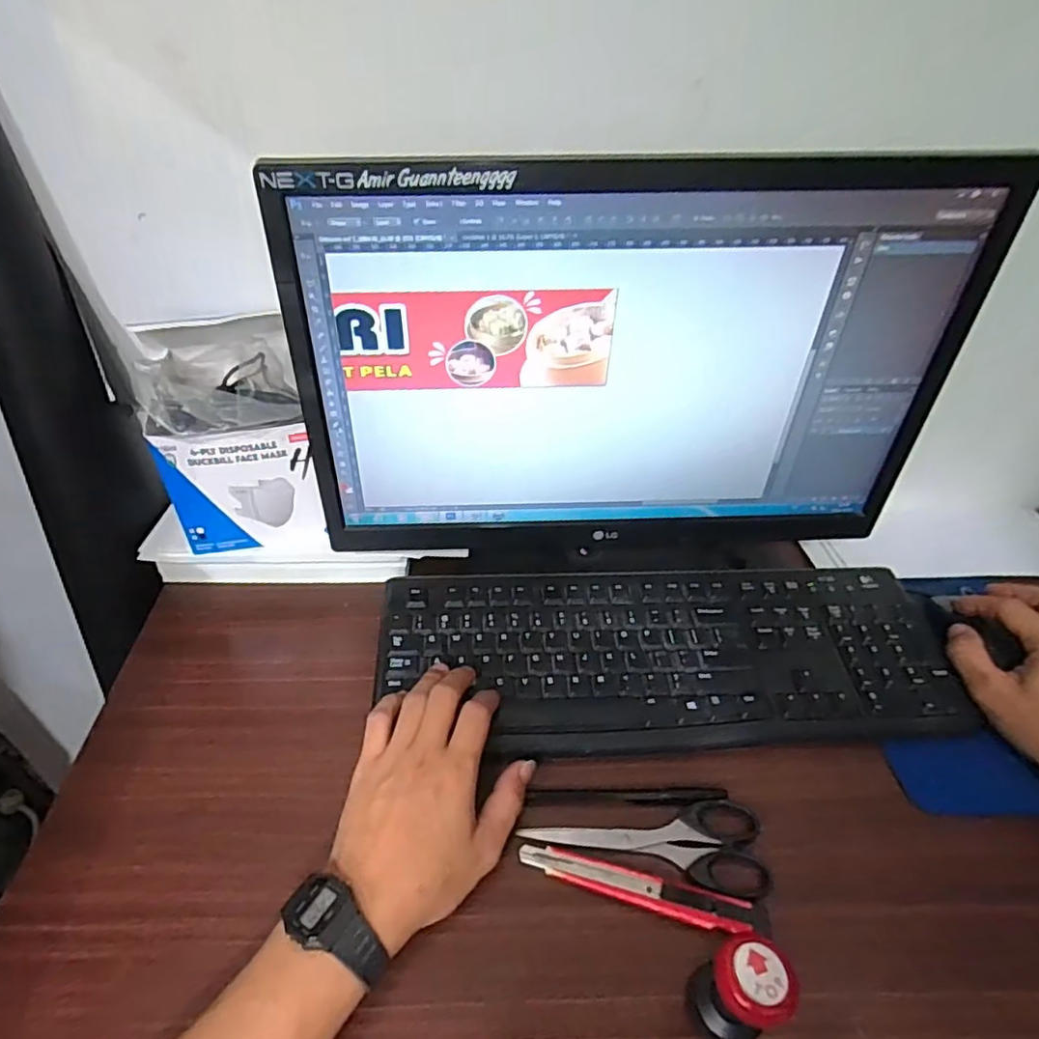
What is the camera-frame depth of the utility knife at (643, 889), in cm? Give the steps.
Opposite edges: (517, 855), (769, 929)
Real span across the view ~ 15.7 cm
Span in the image = sqrt((769 - 517)**2 + (929 - 855)**2) = 263 px
Focal length ~ 600 px
Distance = focal length * real span / span in the image = 600 * 15.7 / 263 = 35.8 cm
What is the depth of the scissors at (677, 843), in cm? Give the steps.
Opposite edges: (519, 830), (767, 896)
Real span across the view ~ 16.5 cm
Span in the image = sqrt((767 - 519)**2 + (896 - 830)**2) = 257 px
Distance = focal length * real span / span in the image = 600 * 16.5 / 257 = 38.5 cm
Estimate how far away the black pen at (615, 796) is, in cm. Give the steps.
Opposite edges: (526, 795), (728, 795)
Real span across the view ~ 13.7 cm
Span in the image = 728 - 526 = 202 px
Distance = focal length * real span / span in the image = 600 * 13.7 / 202 = 40.7 cm
